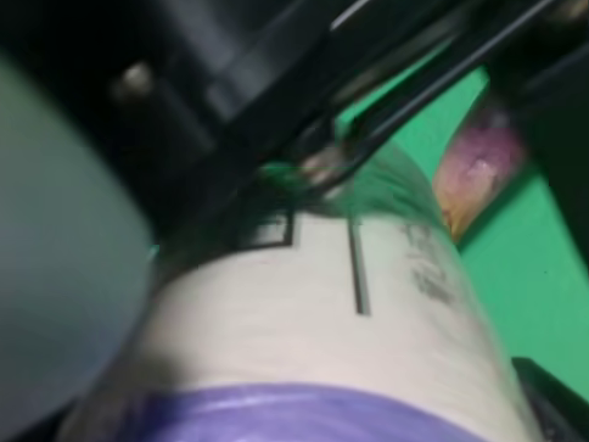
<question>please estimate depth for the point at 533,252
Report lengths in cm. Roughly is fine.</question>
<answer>Approximately 38 cm.</answer>
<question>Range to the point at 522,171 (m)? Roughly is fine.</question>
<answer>Approximately 0.39 m.</answer>
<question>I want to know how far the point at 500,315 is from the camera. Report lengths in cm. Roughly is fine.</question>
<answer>Approximately 38 cm.</answer>
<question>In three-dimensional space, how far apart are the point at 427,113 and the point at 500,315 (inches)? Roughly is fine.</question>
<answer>Approximately 4 in.</answer>
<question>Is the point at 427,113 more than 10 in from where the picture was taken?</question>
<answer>Yes.</answer>
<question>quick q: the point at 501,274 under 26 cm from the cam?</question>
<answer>No.</answer>
